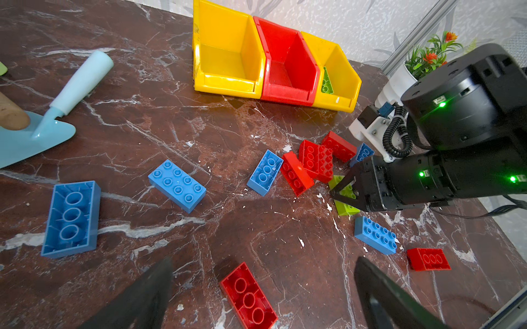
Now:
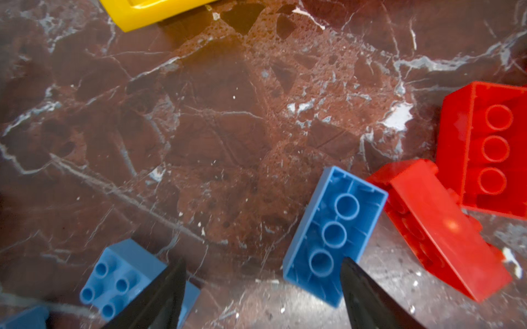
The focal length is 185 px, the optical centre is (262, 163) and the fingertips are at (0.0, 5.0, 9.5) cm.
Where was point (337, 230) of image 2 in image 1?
[268, 169]
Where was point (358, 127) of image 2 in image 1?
[274, 147]
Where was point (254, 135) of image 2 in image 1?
[237, 140]
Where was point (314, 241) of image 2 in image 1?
[261, 170]
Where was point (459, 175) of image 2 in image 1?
[302, 160]
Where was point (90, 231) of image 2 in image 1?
[143, 159]
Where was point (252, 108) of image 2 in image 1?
[237, 132]
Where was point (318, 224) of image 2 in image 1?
[262, 166]
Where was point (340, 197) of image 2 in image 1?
[269, 159]
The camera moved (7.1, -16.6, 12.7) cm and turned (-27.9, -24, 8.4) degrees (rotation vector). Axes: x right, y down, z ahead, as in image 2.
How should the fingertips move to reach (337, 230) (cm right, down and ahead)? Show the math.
In image 1: (268, 169)
Lens distortion: small
Without the rotation = (268, 169) rotated by (27.9, 24, -8.4) degrees = (352, 58)
Shift in y = 58 - 230 = -172 px
Pixels from centre = 58 - 163 = -105 px
Depth = (focal length × move down - pixels from centre × move ahead) / shift = (185 × (-16.6) - (-105) × 12.7) / (-172) = (-3071 - (-1333.5)) / (-172) = -1737.5 / (-172) = 10.1 cm
Right of the camera ≈ 4.1 cm
Down from the camera ≈ 3.5 cm
From the fingertips = (right, down, depth) - fingertips = (4.1, 3.5, 10.1) - (0.0, 5.0, 9.5) = (4.1, -1.5, 0.6) cm
If I closed now, would that point be between the fingertips? maybe
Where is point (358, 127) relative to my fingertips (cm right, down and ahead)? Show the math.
In image 1: (274, 147)
Lens distortion: small
Without the rotation = (274, 147) rotated by (27.9, 24, -8.4) degrees = (361, 22)
Shift in y = 22 - 127 = -105 px
Pixels from centre = 22 - 163 = -141 px
Depth = (focal length × move down - pixels from centre × move ahead) / shift = (185 × (-16.6) - (-141) × 12.7) / (-105) = (-3071 - (-1790.7)) / (-105) = -1280.3 / (-105) = 12.2 cm
Right of the camera ≈ 6.3 cm
Down from the camera ≈ -2.2 cm
From the fingertips = (right, down, depth) - fingertips = (6.3, -2.2, 12.2) - (0.0, 5.0, 9.5) = (6.3, -7.2, 2.7) cm
If I closed now, would that point be between the fingertips? no
